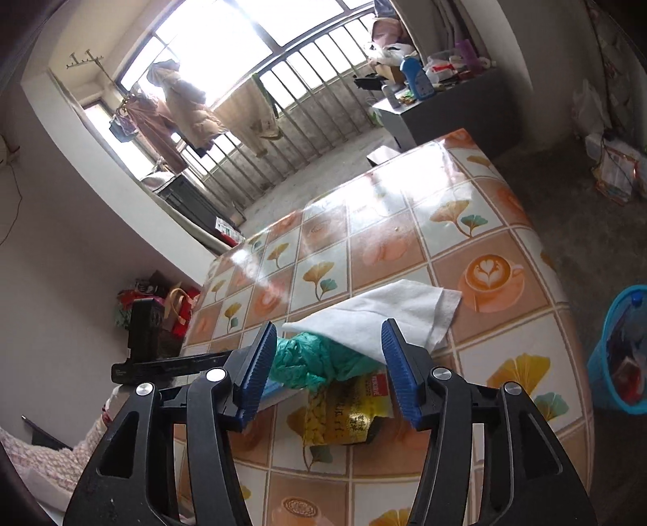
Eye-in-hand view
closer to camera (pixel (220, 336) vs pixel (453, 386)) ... Pixel (453, 386)
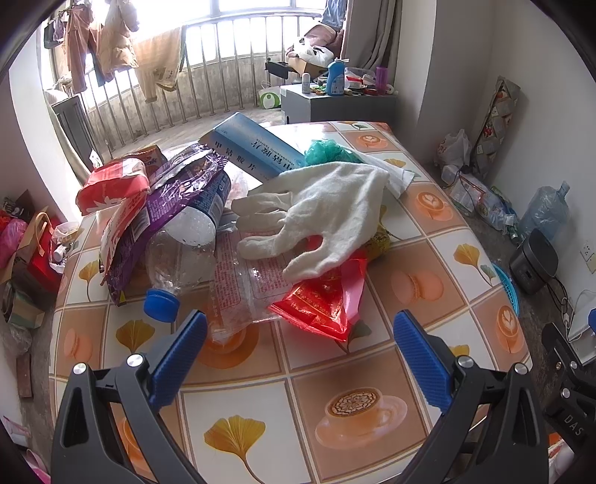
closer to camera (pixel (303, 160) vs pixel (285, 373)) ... Pixel (285, 373)
